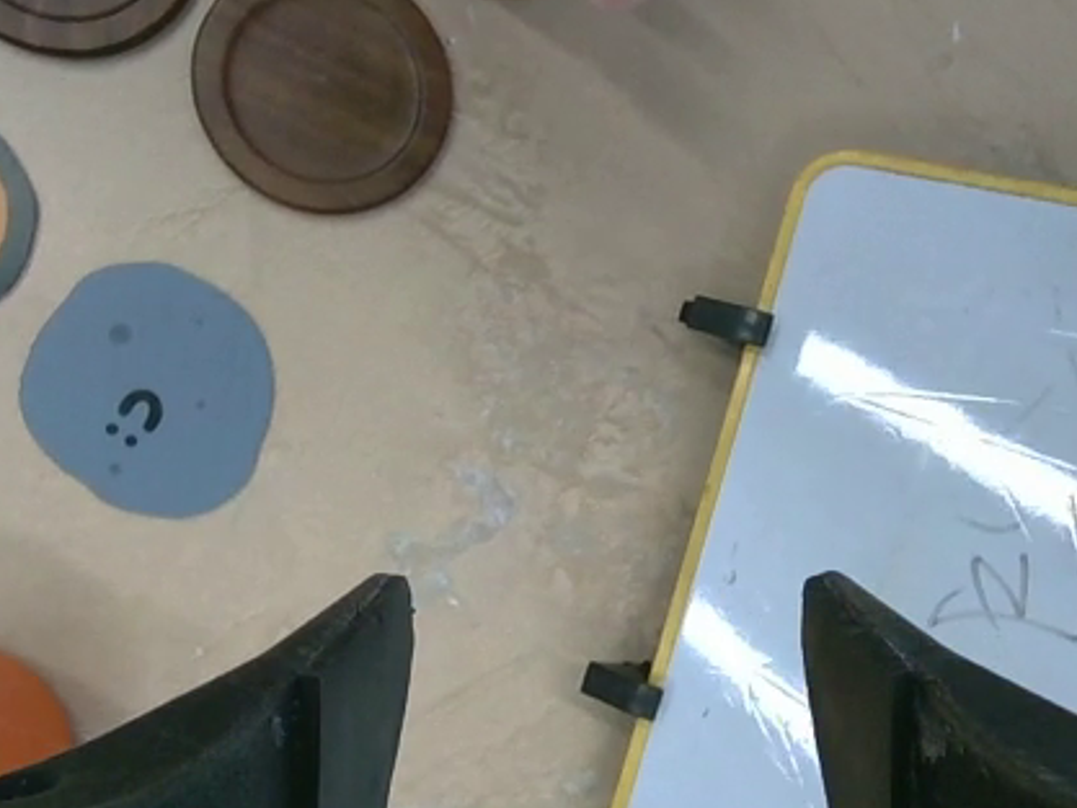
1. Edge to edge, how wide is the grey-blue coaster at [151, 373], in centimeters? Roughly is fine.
8 centimeters
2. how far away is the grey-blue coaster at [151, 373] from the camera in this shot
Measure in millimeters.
360 millimeters
